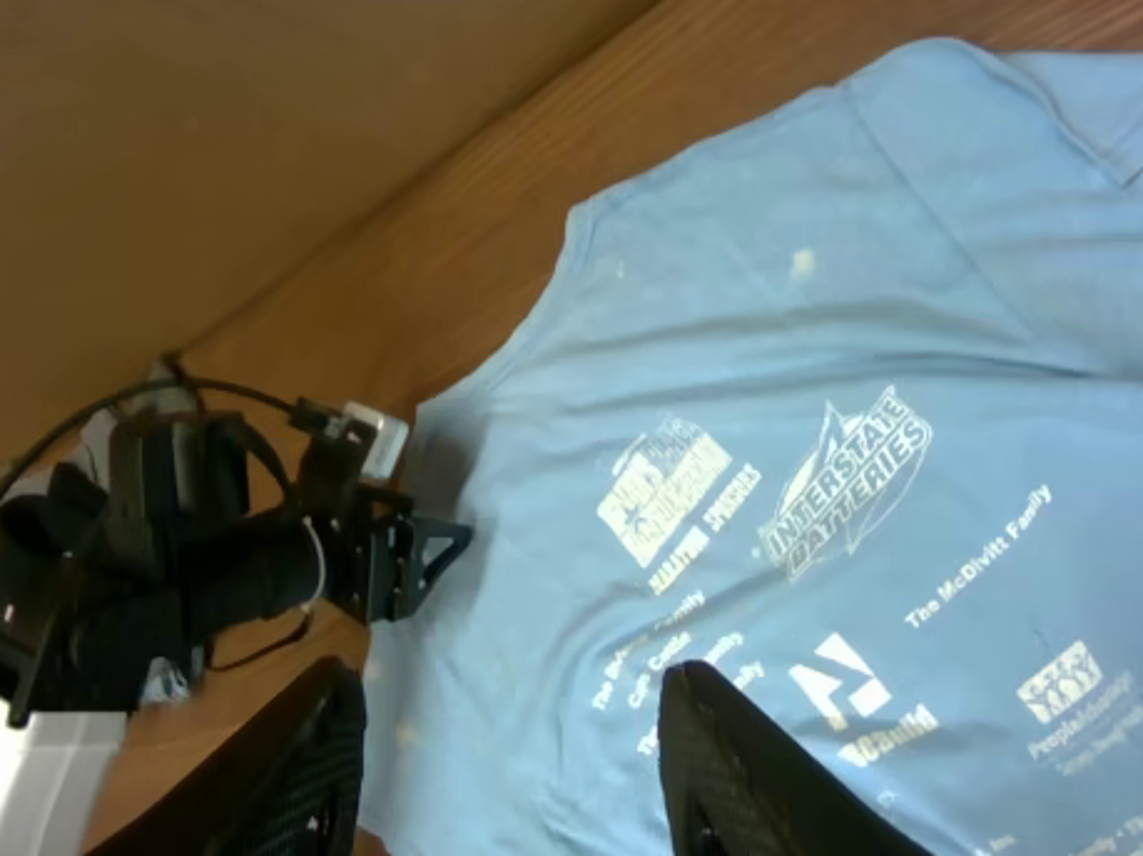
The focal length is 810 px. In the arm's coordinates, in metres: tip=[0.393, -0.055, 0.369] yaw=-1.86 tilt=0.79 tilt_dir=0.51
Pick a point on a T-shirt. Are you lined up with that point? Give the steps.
T-shirt: at (827, 461)
Where the gripper would land, going straight down: (958, 533)
Gap right in the picture ~ -0.062 m
Gap up in the picture ~ 0.037 m
Picture right, in the arm's axes = (cos(yaw), sin(yaw)) = (cos(-1.86), sin(-1.86)) = (-0.285, -0.958)
Picture up, in the arm's axes = (-sin(yaw), cos(yaw)) = (0.958, -0.285)
Move = gap right * picture right + gap up * picture up = -0.062 * (-0.285, -0.958) + 0.037 * (0.958, -0.285) = (0.053, 0.049) m
New position = tip + move = (0.393, -0.055) + (0.053, 0.049) = (0.446, -0.006) m
Length of the move = sqrt(0.053**2 + 0.049**2) = 0.072 m
Lined up (within 0.02 m)? 0.072 >= 0.02, so no
